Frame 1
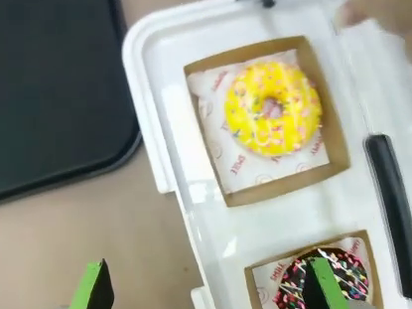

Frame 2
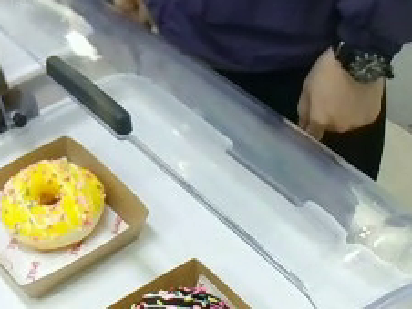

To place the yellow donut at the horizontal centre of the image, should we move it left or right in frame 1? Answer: left
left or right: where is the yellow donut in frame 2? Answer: left
